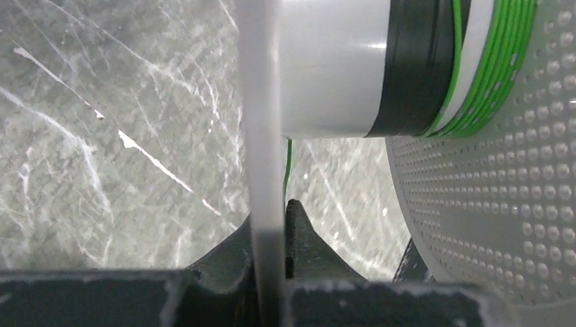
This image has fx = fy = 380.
- Depth estimate for pixel [405, 321], please. No need to be exact.
- 3 cm
- Camera-to-pixel [215, 160] range? No need to be exact.
- 44 cm
- Quick one: depth of pixel [161, 151]? No need to be exact.
- 41 cm
- When you look at this photo, can you tell me which of the two, pixel [236, 106] or pixel [90, 7], is positioned farther away from the camera that took it?
- pixel [236, 106]
- I need to know: is pixel [150, 15] nearer the camera than pixel [371, 275] is? Return a boolean.
- true
